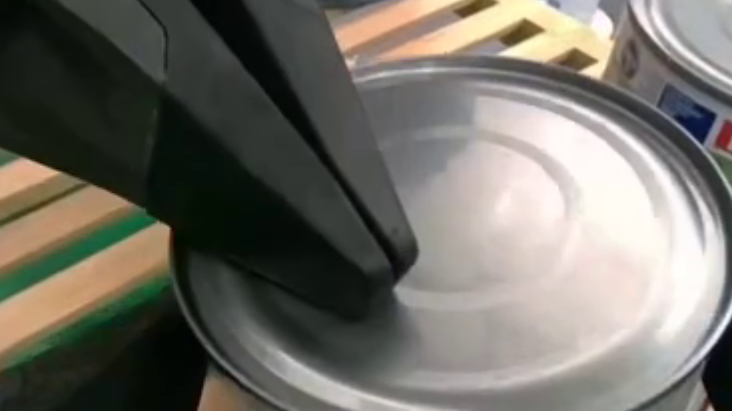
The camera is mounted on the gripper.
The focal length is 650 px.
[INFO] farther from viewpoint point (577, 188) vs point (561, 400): Point (577, 188)
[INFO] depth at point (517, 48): 24.9cm
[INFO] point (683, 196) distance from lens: 9.2cm
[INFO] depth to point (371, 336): 8.2cm
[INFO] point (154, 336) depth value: 8.7cm
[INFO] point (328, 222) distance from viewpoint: 8.2cm
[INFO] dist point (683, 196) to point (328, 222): 5.2cm
